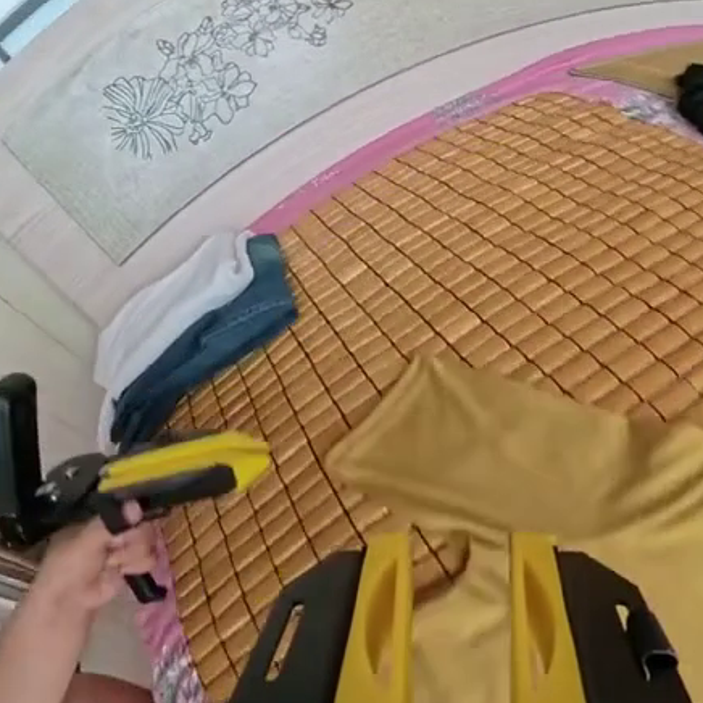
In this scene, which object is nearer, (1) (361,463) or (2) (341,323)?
(1) (361,463)

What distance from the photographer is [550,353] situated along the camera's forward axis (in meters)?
0.444

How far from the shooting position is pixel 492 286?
1.803 ft

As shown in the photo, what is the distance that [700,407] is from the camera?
329mm

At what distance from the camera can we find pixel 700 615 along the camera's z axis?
0.731ft

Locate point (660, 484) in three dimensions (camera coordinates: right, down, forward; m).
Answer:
(0.249, 0.092, 0.301)

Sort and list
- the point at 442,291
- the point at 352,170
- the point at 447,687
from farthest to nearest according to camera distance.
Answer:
the point at 352,170 > the point at 442,291 > the point at 447,687

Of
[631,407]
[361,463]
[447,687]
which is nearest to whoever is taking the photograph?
[447,687]

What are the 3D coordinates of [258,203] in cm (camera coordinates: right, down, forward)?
(-21.0, -33.5, 104.2)

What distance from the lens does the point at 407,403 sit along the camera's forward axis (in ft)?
1.583

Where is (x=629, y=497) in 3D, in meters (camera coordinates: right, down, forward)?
(0.225, 0.105, 0.308)

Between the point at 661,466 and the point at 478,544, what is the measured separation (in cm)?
17.4

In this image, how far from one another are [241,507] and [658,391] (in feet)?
1.536

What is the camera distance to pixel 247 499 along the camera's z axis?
0.517 metres

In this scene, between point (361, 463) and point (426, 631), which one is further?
point (361, 463)

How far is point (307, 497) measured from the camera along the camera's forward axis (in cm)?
47.3

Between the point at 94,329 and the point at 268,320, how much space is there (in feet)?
2.114

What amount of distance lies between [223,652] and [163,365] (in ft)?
1.518

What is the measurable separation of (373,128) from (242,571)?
92.9cm

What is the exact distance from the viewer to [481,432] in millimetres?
416

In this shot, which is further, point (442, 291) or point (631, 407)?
point (442, 291)

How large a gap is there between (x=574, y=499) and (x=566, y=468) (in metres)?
0.031

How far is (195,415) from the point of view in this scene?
2.252ft
